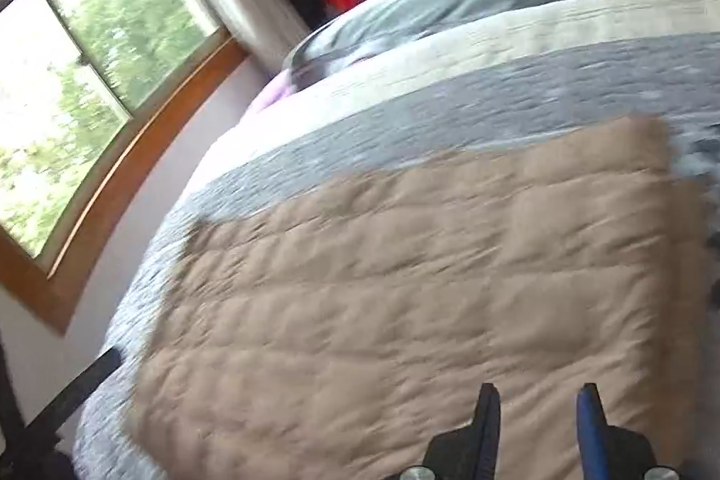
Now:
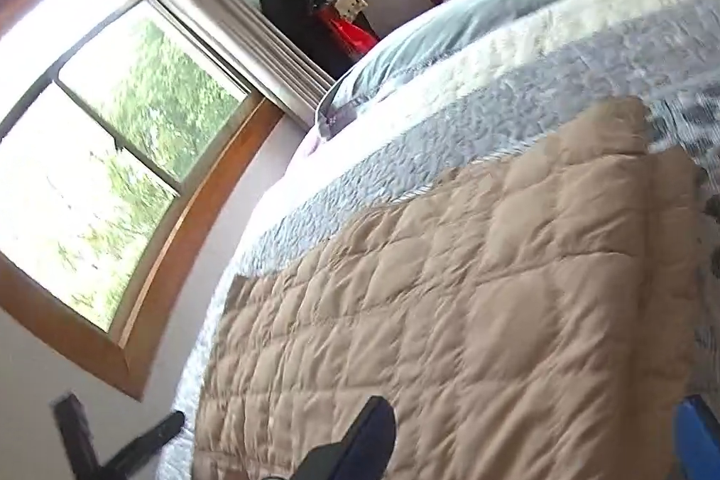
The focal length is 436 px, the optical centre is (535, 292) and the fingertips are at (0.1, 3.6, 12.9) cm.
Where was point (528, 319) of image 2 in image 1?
[562, 317]
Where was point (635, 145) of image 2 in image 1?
[665, 168]
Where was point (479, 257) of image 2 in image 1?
[502, 246]
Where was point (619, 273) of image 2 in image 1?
[655, 290]
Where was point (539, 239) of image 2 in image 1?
[575, 241]
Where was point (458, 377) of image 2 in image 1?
[485, 364]
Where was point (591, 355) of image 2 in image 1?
[624, 361]
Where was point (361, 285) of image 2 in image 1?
[355, 250]
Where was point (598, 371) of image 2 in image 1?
[630, 375]
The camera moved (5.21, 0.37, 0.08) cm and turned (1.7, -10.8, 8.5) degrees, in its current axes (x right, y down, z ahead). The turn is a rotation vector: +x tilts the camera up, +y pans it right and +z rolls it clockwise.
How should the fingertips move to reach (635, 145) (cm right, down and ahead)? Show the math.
Match in image 1: (665, 168)
Lens distortion: small
With the camera's turn undone = (665, 168) rotated by (-1.7, 10.8, -8.5) degrees = (738, 148)
Parallax in x = 738 - 635 = 103 px
Pixels from centre = 738 - 535 = 203 px
Depth = (focal length * move right - pixels from centre * move ahead) / parallax = (436 * 5.21 - 203 * 0.08) / 103 = (2271.56 - 16.24) / 103 = 2255.32 / 103 = 21.9 cm
Right of the camera: about 5.3 cm
Down from the camera: about -7.7 cm
From the fingertips = (right, down, depth) - fingertips = (5.3, -7.7, 21.9) - (0.1, 3.6, 12.9) = (5.2, -11.3, 9.0) cm
Between the fingers? no
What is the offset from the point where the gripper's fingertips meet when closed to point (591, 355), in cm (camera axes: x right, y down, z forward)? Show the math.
Match in image 1: (624, 361)
Lens distortion: small
With the camera's turn undone = (624, 361) rotated by (-1.7, 10.8, -8.5) degrees = (726, 358)
Parallax in x = 726 - 591 = 135 px
Pixels from centre = 726 - 535 = 191 px
Depth = (focal length * move right - pixels from centre * move ahead) / parallax = (436 * 5.21 - 191 * 0.08) / 135 = (2271.56 - 15.28) / 135 = 2256.28 / 135 = 16.7 cm
Right of the camera = (x - centre x) * depth / focal length = (591 - 535) * 16.7 / 436 = 2.1 cm
Down from the camera = (y - centre y) * depth / focal length = (355 - 292) * 16.7 / 436 = 2.4 cm
From the fingertips = (right, down, depth) - fingertips = (2.1, 2.4, 16.7) - (0.1, 3.6, 12.9) = (2.0, -1.2, 3.8) cm
Between the fingers? no
